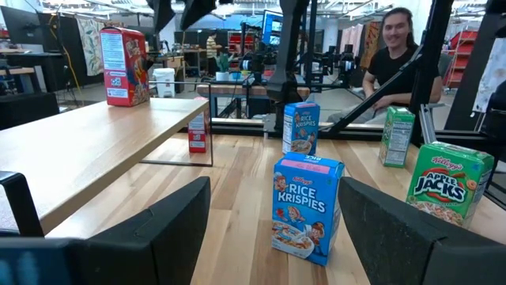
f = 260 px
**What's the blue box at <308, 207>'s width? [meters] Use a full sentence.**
Edge to edge, the blue box at <308, 207> spans 0.074 m.

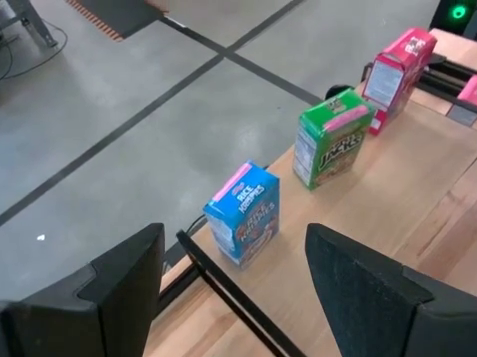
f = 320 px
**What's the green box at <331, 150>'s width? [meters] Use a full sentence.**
Edge to edge, the green box at <331, 150> spans 0.111 m.

